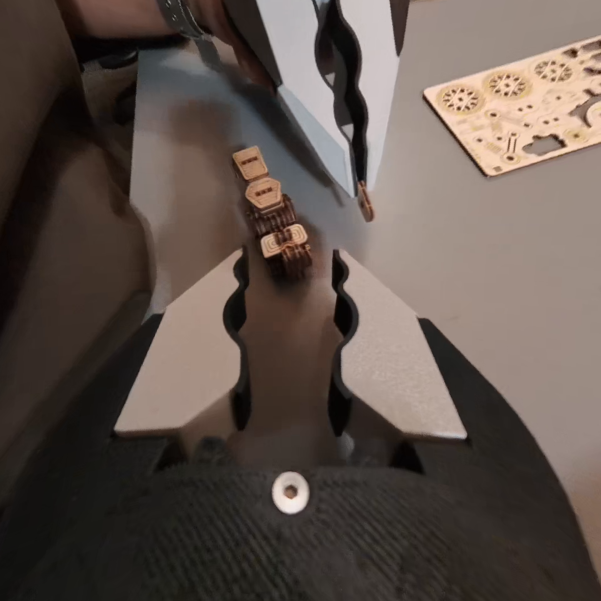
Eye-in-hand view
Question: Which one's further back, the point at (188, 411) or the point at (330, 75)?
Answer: The point at (330, 75)

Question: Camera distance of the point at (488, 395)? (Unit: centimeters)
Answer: 7.3 centimetres

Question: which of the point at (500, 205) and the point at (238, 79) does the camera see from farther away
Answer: The point at (238, 79)

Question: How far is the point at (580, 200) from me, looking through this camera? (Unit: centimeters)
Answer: 18.4 centimetres

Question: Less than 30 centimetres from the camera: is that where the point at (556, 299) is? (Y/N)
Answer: Y

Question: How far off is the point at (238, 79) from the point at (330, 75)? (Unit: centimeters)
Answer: 7.9 centimetres

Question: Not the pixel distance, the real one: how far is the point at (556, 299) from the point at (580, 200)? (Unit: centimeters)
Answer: 7.1 centimetres

